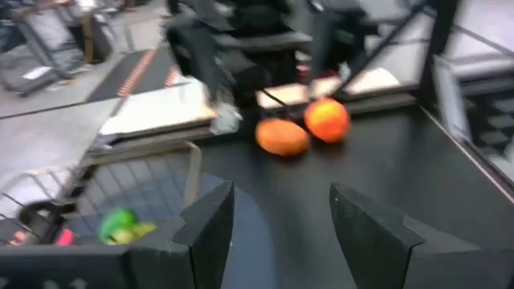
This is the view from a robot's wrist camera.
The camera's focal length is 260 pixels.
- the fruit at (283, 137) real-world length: 0.101m
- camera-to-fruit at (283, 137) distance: 0.456m
